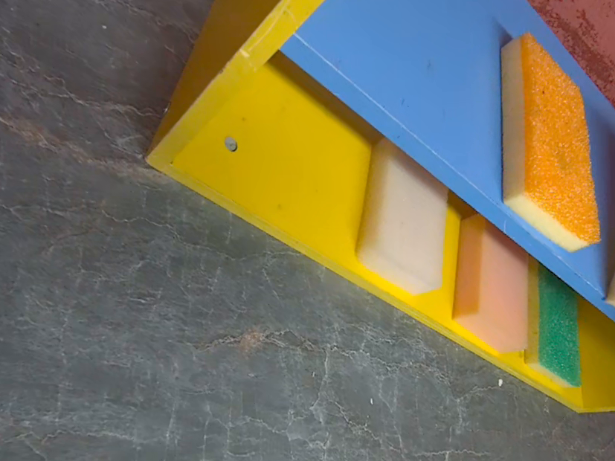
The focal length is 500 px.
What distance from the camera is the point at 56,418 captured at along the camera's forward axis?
0.819 feet

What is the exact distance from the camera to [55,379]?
25.4 centimetres

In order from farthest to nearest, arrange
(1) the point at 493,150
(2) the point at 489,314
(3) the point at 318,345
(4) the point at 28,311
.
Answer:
(2) the point at 489,314, (3) the point at 318,345, (1) the point at 493,150, (4) the point at 28,311

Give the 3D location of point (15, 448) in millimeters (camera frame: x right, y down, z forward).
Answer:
(-132, 93, 237)

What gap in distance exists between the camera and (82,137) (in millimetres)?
298

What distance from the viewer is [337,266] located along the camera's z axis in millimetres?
373

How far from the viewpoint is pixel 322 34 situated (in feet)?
0.73

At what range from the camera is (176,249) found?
1.020 ft

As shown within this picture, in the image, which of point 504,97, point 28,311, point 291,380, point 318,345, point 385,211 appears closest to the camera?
point 28,311

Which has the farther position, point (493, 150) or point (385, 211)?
point (385, 211)

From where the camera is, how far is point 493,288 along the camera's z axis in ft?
1.40

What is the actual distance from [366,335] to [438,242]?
0.09 metres

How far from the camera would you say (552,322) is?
49.1 centimetres

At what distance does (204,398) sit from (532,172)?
0.724 feet

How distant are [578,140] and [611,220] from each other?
3.63 inches

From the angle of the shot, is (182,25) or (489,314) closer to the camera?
(182,25)

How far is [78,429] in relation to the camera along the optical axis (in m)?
0.25

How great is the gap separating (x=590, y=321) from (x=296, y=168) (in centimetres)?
38.9

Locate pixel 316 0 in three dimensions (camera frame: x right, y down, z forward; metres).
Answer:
(0.004, -0.083, 0.196)

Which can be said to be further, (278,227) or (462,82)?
(278,227)

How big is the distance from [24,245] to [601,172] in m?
0.40

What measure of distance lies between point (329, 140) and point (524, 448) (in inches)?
12.89

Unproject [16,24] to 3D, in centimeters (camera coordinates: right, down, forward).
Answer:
(-16.1, -10.7, 29.5)
